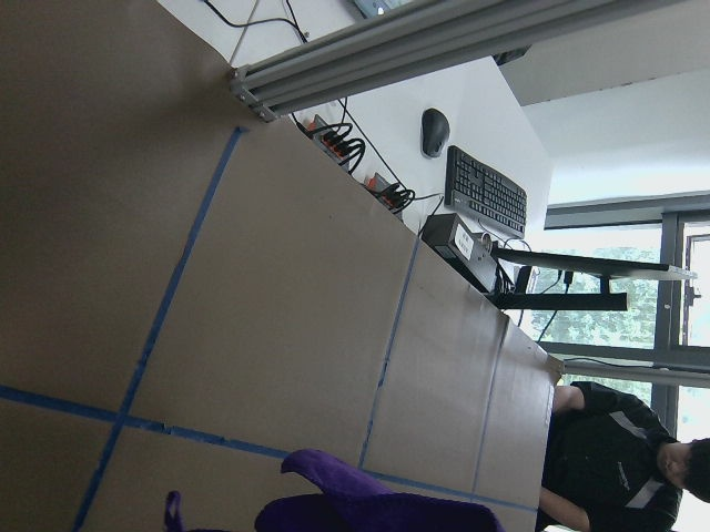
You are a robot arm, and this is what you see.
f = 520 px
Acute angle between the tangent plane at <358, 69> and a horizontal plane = 90 degrees
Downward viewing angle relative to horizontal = 39 degrees
